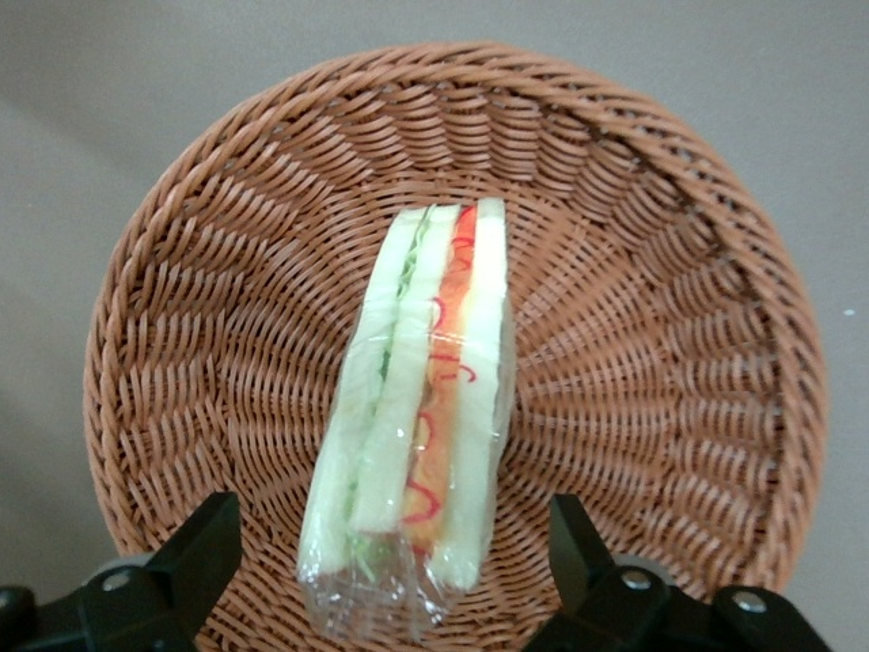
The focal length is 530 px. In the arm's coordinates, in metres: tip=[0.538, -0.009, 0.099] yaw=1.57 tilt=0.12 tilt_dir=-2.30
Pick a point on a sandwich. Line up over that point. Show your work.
Sandwich: pixel (413, 423)
Where the gripper would land: (399, 501)
Gap right in the image ≈ 0.006 m
Gap up in the image ≈ 0.027 m
Image right, in the arm's axes = (cos(yaw), sin(yaw)) = (cos(1.57), sin(1.57)) = (0.001, 1.000)
Image up, in the arm's axes = (-sin(yaw), cos(yaw)) = (-1.000, 0.001)
Move = gap right × image right + gap up × image up = 0.006 × (0.001, 1.000) + 0.027 × (-1.000, 0.001) = (-0.027, 0.006) m
Target = tip + move = (0.538, -0.009) + (-0.027, 0.006) = (0.511, -0.003) m
Length of the move = √((-0.027)² + 0.006²) = 0.028 m
Lined up to begin with (within 0.02 m)? 0.028 ≥ 0.02, so no
